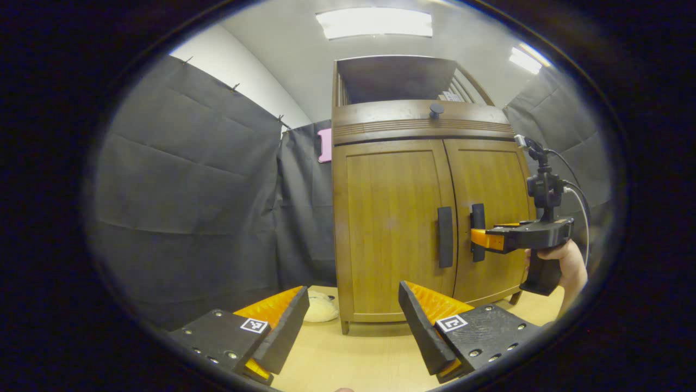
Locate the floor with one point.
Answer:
(354, 359)

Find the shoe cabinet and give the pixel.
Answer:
(392, 228)

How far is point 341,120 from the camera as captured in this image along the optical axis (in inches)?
8.73

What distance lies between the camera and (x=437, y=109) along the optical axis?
178 millimetres

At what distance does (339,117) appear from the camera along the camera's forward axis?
8.81 inches
